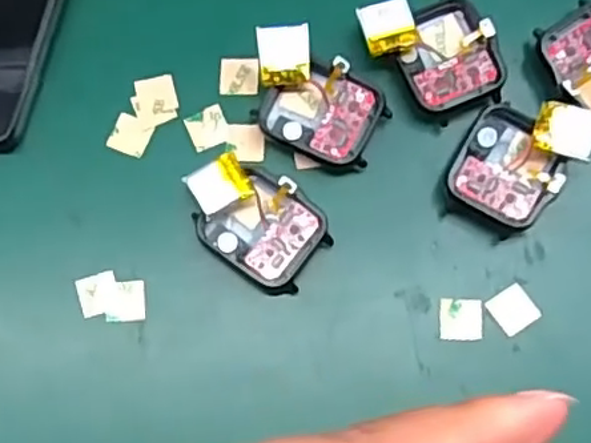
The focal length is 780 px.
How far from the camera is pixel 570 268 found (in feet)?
0.99

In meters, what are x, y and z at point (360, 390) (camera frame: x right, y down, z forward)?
(0.024, 0.063, 0.288)

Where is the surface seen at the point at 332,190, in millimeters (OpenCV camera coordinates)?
(14, -12, 307)

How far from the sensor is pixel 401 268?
11.86 inches

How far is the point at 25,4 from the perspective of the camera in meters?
0.32

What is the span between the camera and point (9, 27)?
1.023 feet

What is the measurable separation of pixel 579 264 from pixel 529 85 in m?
0.07

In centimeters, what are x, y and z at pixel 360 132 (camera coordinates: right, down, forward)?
(2.5, -3.4, 30.5)

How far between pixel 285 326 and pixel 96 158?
101mm

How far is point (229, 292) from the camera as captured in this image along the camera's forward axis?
0.30 meters

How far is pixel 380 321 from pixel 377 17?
0.12 metres

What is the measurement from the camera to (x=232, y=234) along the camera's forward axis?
294 mm

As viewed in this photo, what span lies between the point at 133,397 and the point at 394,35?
0.17m

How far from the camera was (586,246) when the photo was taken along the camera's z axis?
30.4 centimetres

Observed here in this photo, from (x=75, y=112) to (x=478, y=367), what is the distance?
0.612ft

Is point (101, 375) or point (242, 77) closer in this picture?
point (101, 375)

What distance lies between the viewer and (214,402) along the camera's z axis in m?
0.29

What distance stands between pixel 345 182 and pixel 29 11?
14.5 centimetres

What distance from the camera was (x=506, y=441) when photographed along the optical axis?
0.488 feet
